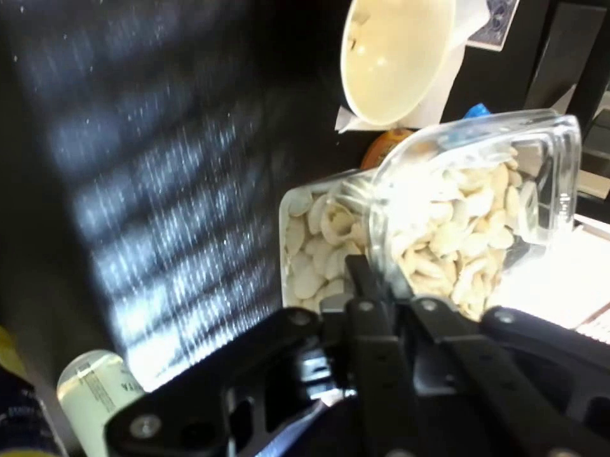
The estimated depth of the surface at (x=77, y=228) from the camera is 287 millimeters.
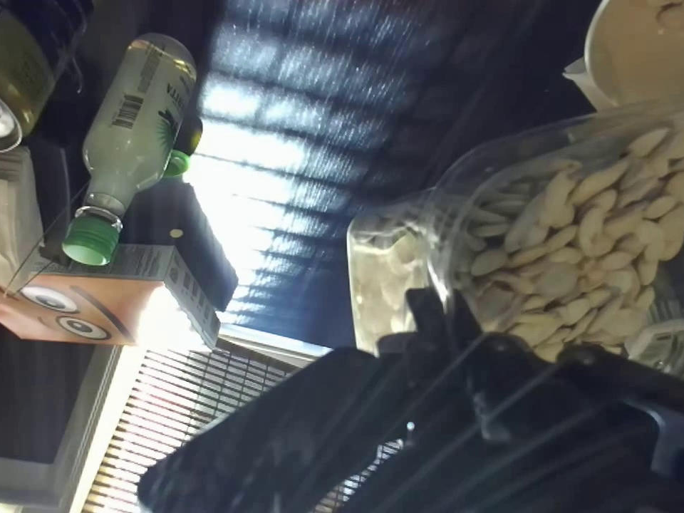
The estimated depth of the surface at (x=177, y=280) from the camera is 623 millimeters.
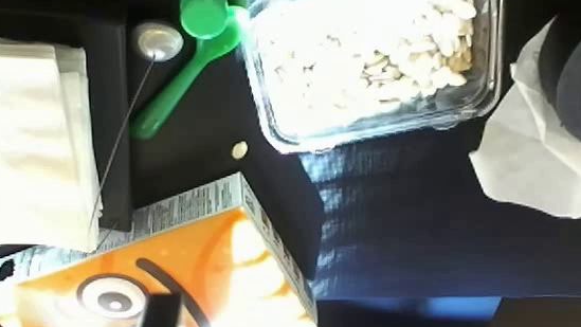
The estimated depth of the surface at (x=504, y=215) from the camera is 801 millimeters.
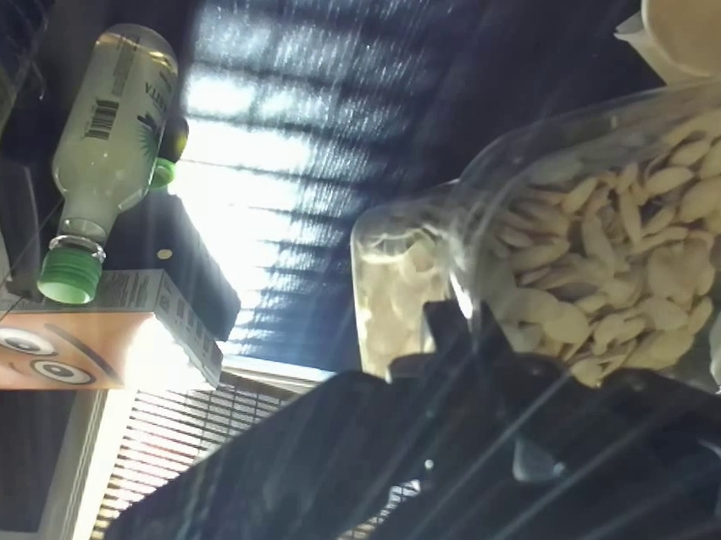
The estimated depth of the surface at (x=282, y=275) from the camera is 617 millimeters.
